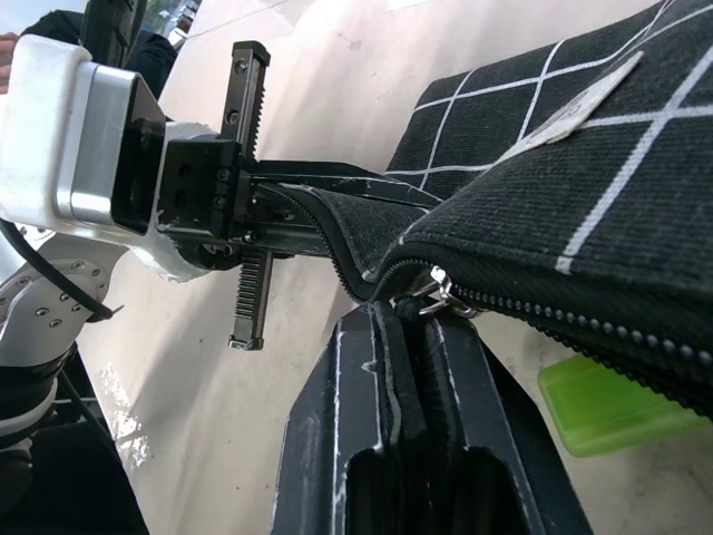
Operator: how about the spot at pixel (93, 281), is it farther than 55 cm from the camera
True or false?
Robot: false
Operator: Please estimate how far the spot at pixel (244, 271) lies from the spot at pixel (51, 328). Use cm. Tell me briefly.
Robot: They're about 12.2 cm apart.
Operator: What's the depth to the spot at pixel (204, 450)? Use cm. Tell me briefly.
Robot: About 24.8 cm.
